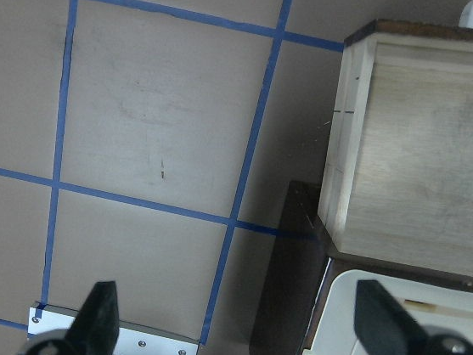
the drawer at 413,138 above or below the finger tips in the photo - above
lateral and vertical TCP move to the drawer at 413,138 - 16.8 centimetres to the right, 4.1 centimetres up
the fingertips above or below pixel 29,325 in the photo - above
